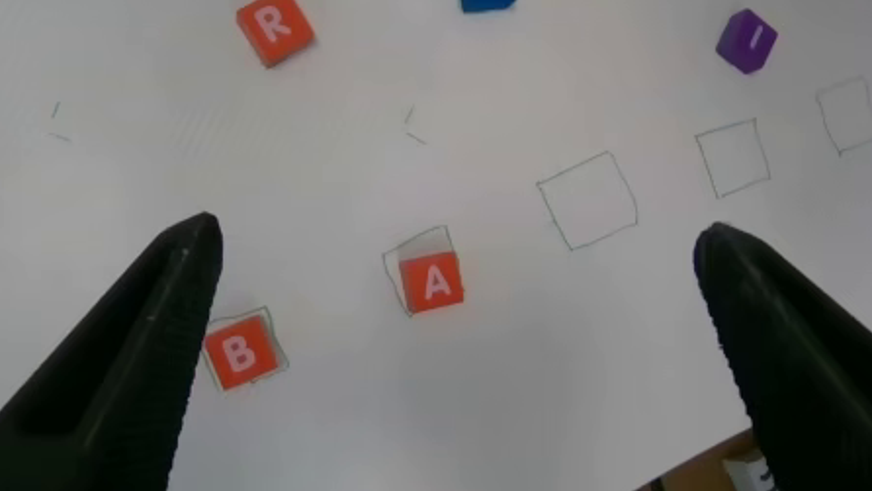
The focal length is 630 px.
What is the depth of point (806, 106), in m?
0.446
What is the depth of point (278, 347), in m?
0.343
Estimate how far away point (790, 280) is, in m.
0.095
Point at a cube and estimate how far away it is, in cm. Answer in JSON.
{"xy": [749, 38], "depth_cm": 41.4}
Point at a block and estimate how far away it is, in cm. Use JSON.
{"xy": [274, 24], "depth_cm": 32.8}
